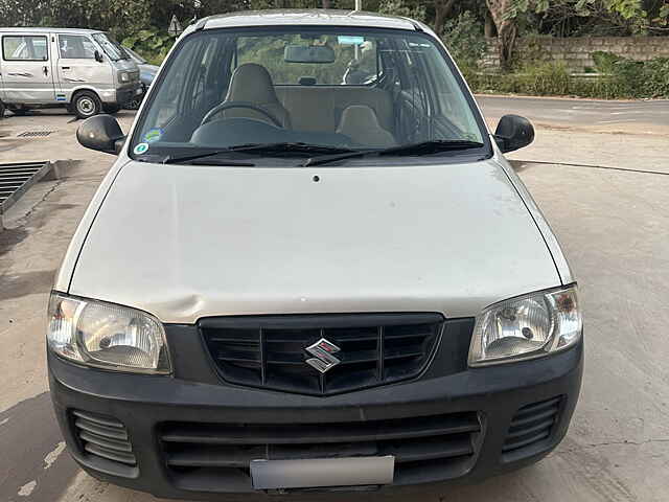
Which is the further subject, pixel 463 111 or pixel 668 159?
pixel 668 159

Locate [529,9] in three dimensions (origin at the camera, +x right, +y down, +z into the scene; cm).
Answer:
(648, -801, 2144)

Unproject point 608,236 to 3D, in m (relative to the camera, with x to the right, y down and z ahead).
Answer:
(2.30, -0.12, 5.40)

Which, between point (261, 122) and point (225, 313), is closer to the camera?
point (225, 313)

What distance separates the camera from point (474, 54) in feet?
78.5

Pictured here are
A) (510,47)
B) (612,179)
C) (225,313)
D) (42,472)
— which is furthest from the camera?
(510,47)

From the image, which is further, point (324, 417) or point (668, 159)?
point (668, 159)

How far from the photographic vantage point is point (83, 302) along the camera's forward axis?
1967 mm

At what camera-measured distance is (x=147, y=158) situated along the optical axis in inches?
108

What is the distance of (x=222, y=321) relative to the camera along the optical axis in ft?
6.04

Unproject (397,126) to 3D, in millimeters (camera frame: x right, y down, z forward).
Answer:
(307, -606, 3129)

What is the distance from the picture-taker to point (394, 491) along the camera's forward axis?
1938 millimetres

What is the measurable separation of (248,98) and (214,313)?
5.58 ft

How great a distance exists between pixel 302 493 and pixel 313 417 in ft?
0.83

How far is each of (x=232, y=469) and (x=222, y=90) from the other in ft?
7.00

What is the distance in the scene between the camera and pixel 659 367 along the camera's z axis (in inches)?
132

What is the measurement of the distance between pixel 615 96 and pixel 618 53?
4185mm

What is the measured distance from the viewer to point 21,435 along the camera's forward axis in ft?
9.03

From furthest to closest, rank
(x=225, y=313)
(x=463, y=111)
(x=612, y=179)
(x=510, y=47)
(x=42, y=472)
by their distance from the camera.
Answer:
(x=510, y=47) → (x=612, y=179) → (x=463, y=111) → (x=42, y=472) → (x=225, y=313)

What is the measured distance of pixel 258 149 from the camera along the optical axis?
2.76m

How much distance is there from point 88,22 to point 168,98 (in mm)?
27597

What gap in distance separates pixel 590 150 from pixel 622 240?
4520 mm

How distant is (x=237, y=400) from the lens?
1.83m
